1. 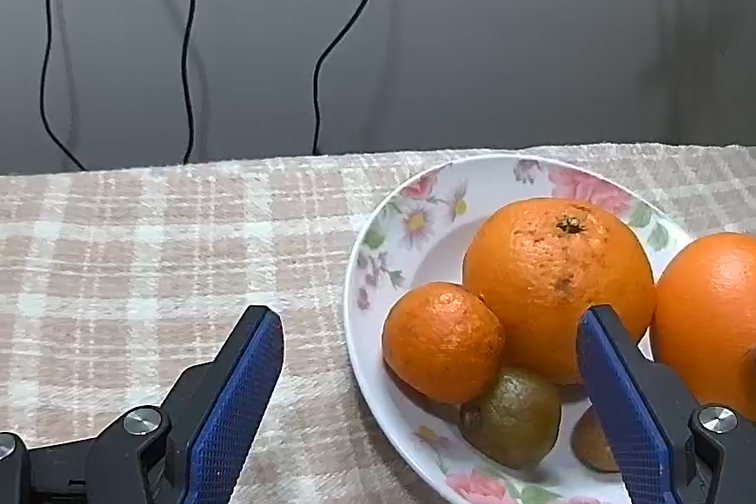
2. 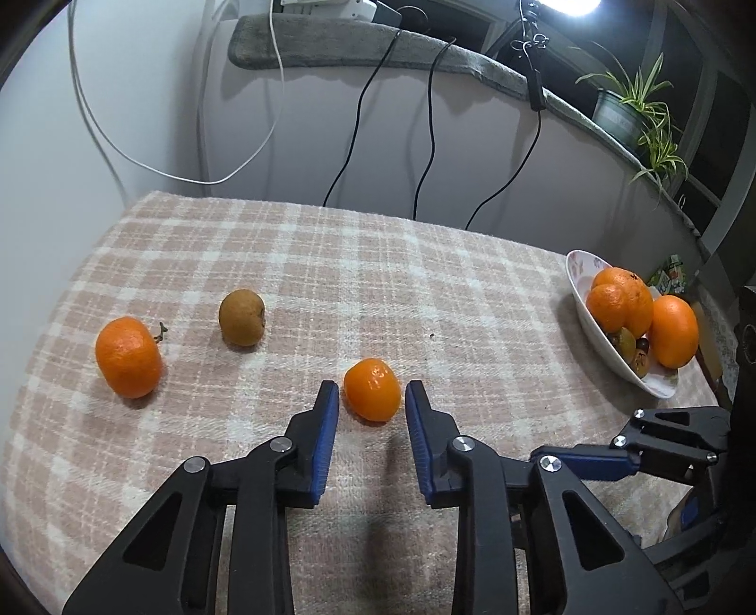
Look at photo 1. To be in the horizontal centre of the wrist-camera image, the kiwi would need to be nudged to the left.
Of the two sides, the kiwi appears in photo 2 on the left.
